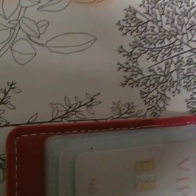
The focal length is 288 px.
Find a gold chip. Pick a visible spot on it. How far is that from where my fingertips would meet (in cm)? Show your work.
Where the fingertips would meet: pixel (130, 182), depth ≈ 9.4 cm
Gold chip: pixel (137, 188), depth ≈ 11.0 cm
Ahead = object depth - fingertip depth = 11.0 - 9.4 = 1.6 cm
Right of the fingertips ≈ 0.3 cm
Down from the fingertips ≈ 0.8 cm
Total distance = √(ahead² + right² + down²) = √(1.6² + 0.3² + 0.8²) = 1.8 cm
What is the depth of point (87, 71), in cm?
11.8
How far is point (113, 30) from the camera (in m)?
0.12
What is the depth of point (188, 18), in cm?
13.9
